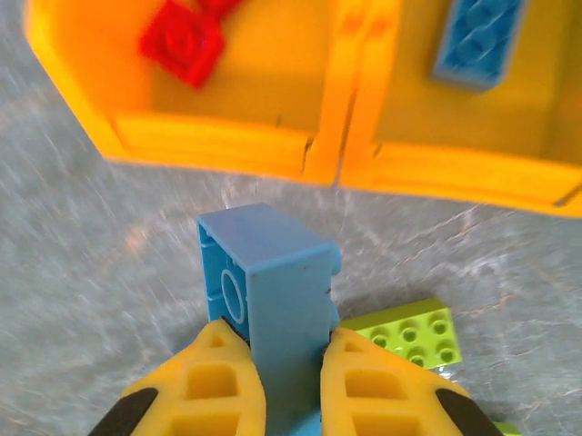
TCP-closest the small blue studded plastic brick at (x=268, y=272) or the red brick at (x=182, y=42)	small blue studded plastic brick
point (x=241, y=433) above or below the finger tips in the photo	below
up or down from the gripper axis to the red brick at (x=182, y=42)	up
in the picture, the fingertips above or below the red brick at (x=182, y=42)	below
